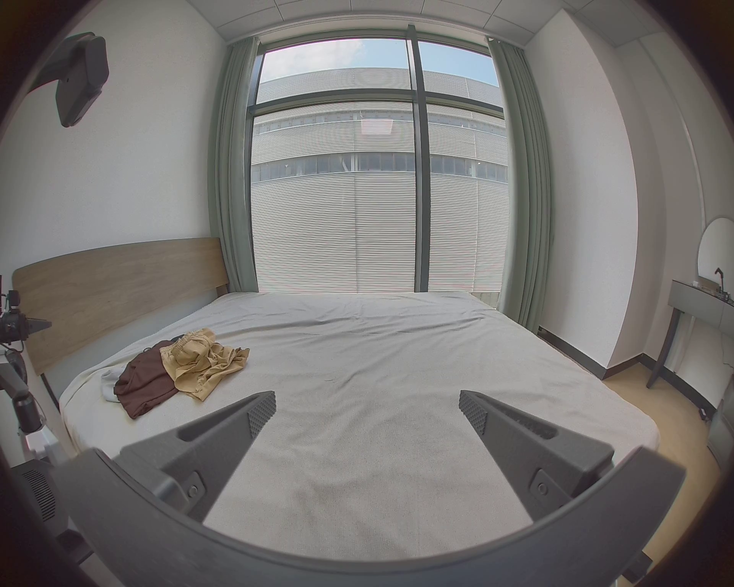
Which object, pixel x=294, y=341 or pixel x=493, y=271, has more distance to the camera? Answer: pixel x=493, y=271
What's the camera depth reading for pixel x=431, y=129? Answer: 1.21m
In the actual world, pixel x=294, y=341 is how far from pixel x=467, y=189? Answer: 1.55m
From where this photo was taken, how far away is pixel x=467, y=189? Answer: 1.31m
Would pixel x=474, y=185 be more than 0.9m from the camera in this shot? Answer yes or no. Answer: yes
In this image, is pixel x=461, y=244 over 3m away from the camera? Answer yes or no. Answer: no
